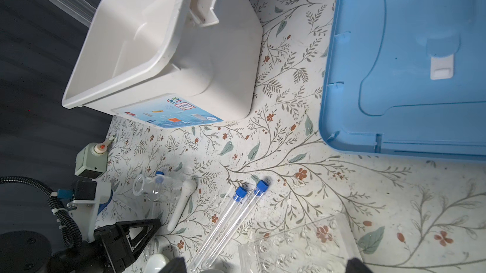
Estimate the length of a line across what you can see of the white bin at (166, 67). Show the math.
True size ≈ 34.0 cm
Opposite edges: (78, 57), (258, 57)
Apparent size = 258 - 78 = 180 px
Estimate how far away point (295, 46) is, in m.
0.331
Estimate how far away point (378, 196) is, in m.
0.216
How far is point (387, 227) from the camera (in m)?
0.204
